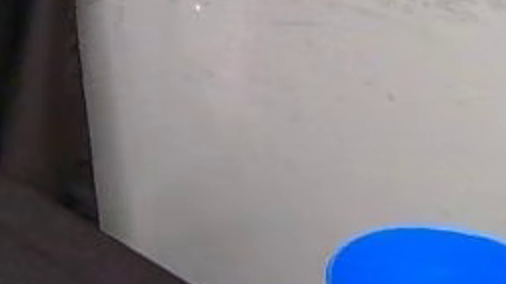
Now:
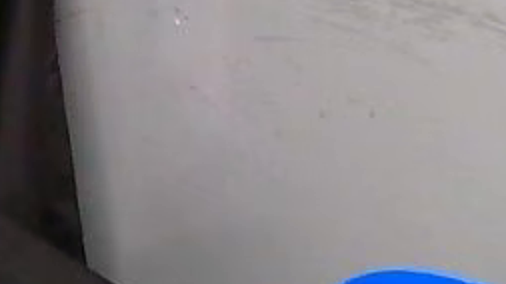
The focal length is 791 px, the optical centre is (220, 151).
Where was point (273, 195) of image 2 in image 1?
[290, 177]
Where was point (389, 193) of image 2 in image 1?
[406, 174]
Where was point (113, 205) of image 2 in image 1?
[129, 190]
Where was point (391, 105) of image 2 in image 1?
[409, 86]
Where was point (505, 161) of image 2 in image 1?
out of view
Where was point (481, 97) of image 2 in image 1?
[499, 77]
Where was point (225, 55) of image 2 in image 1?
[244, 39]
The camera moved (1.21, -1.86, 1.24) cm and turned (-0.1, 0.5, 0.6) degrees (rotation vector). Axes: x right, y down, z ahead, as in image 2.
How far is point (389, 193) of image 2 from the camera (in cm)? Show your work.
Same point in image 1: (406, 174)
Lens distortion: small
With the camera's turn undone = (406, 174) rotated by (0.1, -0.5, -0.6) degrees = (399, 171)
Shift in y = 171 - 193 = -22 px
Pixels from centre = 171 - 151 = 20 px
Depth = (focal length * move down - pixels from centre * move ahead) / shift = (791 * (-1.86) - 20 * 1.24) / (-22) = (-1471.26 - 24.8) / (-22) = -1496.06 / (-22) = 68.0 cm
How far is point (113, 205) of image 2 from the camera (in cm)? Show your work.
Same point in image 1: (129, 190)
Lens distortion: small
With the camera's turn undone = (129, 190) rotated by (0.1, -0.5, -0.6) degrees = (122, 190)
Shift in y = 190 - 205 = -15 px
Pixels from centre = 190 - 151 = 39 px
Depth = (focal length * move down - pixels from centre * move ahead) / shift = (791 * (-1.86) - 39 * 1.24) / (-15) = (-1471.26 - 48.36) / (-15) = -1519.62 / (-15) = 101.3 cm
